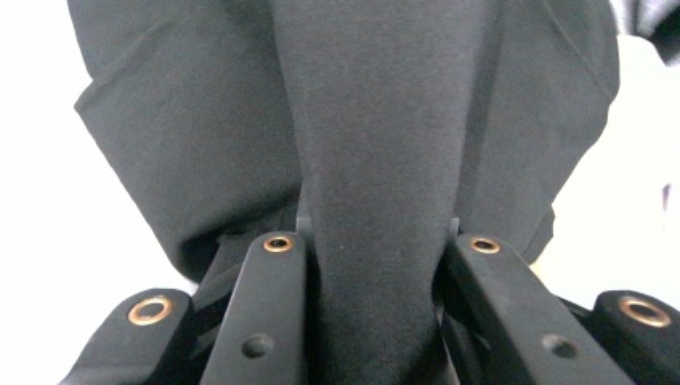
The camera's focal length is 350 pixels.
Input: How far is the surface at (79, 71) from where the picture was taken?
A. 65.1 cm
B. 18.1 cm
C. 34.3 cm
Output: B
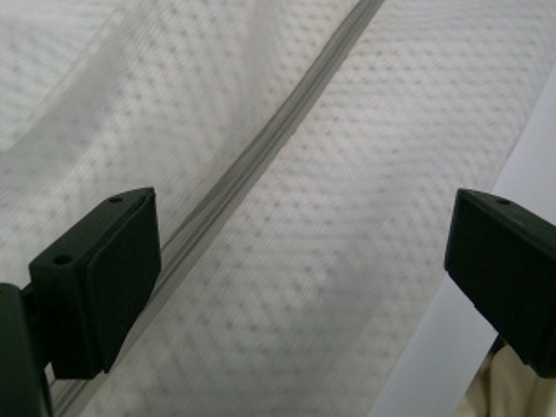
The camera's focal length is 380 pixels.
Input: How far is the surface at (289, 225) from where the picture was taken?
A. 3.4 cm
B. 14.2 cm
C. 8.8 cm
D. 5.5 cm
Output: B
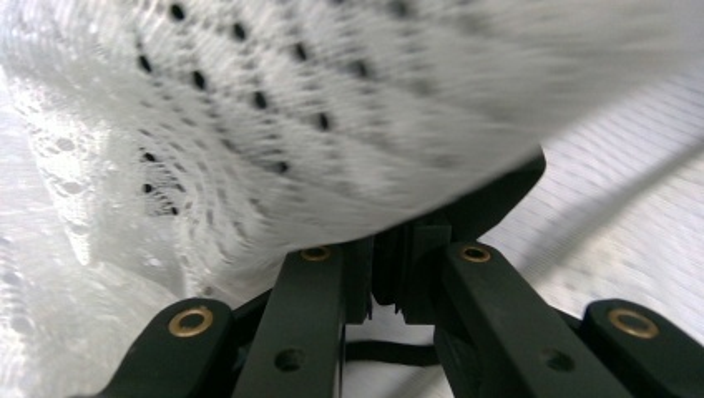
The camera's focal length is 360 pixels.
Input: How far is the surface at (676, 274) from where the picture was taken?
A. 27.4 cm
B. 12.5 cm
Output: B
